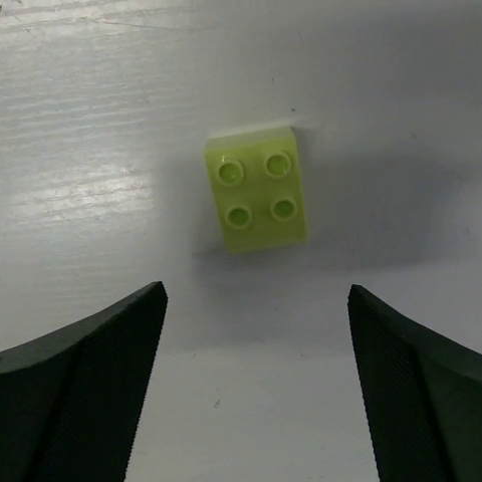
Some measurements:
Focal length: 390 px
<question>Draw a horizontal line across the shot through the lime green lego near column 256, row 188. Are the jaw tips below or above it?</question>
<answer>Below.</answer>
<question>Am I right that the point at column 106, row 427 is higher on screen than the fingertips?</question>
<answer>No.</answer>
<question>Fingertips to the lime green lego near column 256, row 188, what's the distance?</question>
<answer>About 3.9 cm.</answer>
